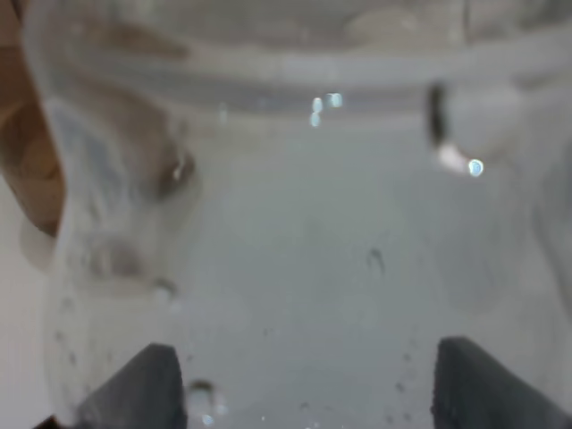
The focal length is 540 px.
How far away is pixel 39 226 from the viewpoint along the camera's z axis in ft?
0.690

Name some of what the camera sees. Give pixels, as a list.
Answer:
- bottle (304,242)
- cup (31,179)

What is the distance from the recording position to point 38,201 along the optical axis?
0.670ft

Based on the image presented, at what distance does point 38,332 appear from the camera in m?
0.176

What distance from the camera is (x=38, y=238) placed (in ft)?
0.673
